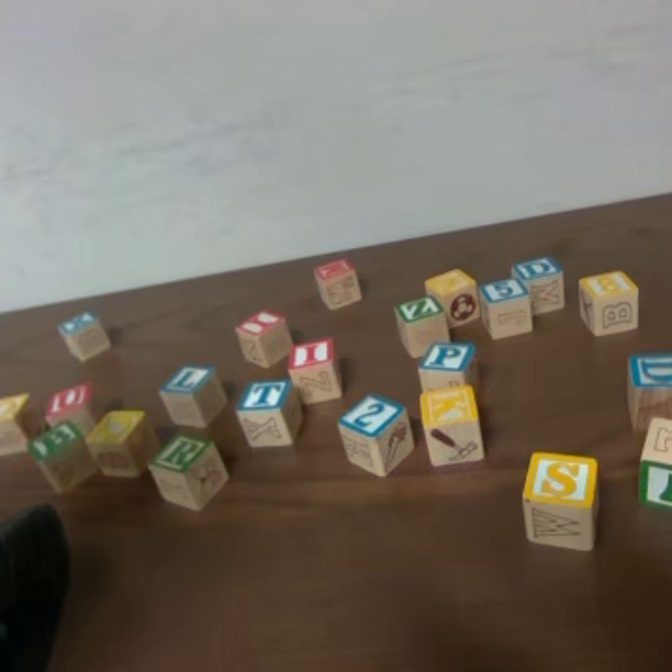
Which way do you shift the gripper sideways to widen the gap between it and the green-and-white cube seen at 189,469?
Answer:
Right
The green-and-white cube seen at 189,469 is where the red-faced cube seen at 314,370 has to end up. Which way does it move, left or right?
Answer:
Left
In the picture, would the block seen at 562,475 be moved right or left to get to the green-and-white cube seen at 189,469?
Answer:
Left
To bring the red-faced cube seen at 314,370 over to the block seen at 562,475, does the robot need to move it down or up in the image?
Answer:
Down
